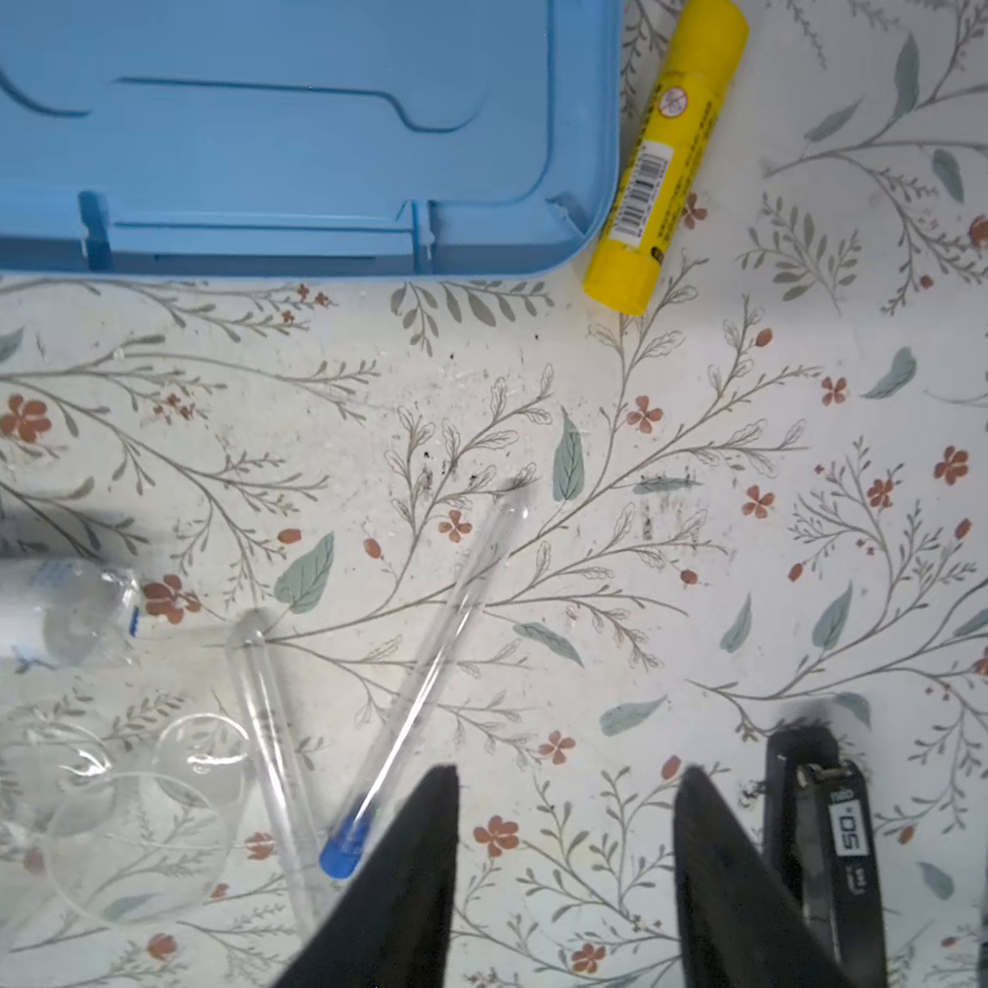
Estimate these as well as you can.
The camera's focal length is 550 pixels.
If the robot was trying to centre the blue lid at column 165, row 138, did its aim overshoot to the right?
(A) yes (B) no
(A) yes
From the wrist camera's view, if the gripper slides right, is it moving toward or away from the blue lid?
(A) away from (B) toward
(A) away from
